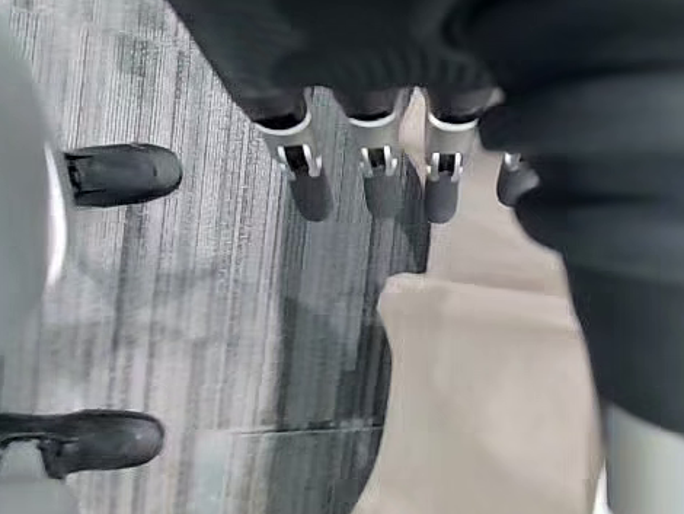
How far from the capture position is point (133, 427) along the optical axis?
1.945 ft

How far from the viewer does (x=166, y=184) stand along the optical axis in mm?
568

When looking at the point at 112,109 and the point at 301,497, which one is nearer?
the point at 112,109

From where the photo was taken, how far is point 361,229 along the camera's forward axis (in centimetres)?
67.6

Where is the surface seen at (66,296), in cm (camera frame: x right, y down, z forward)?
(-31.9, 4.5, 56.4)

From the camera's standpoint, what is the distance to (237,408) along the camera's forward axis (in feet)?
2.124

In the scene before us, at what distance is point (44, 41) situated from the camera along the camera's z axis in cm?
52.1

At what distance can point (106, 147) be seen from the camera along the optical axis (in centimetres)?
53.9

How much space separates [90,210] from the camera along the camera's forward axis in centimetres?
55.8

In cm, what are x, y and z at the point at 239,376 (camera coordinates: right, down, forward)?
(-13.9, 16.5, 64.3)

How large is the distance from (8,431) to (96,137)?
0.339m

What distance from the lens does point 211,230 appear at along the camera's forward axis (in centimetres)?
60.6

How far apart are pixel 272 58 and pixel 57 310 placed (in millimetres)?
582

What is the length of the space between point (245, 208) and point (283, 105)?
514 millimetres

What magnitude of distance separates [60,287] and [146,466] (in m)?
0.254

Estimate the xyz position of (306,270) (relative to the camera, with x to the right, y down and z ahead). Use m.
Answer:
(-0.050, 0.019, 0.655)

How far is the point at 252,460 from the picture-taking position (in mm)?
662

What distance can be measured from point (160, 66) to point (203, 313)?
12.41 inches

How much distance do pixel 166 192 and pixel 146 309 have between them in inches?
5.87

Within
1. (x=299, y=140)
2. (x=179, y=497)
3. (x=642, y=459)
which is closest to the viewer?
(x=642, y=459)

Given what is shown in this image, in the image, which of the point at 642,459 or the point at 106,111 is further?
the point at 106,111

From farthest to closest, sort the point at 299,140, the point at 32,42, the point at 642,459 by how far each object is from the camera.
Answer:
the point at 32,42, the point at 299,140, the point at 642,459
